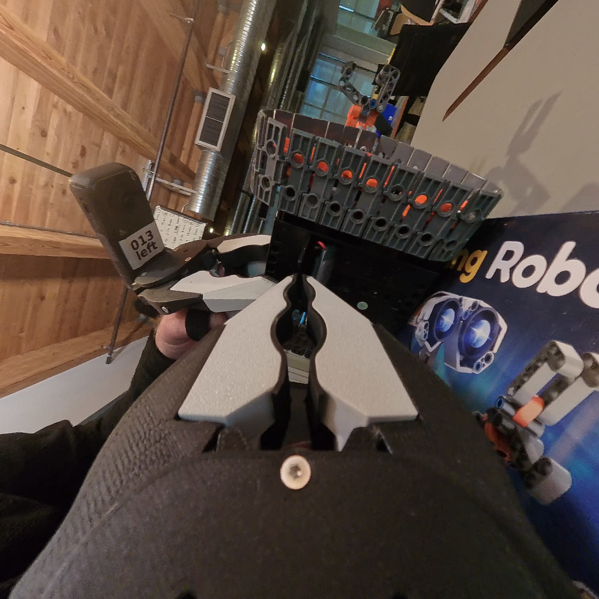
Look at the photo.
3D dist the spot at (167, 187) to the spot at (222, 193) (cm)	122.7
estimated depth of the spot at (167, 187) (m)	3.763
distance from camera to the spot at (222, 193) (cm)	482.9
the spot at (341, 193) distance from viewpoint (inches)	4.8
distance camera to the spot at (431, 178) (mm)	109
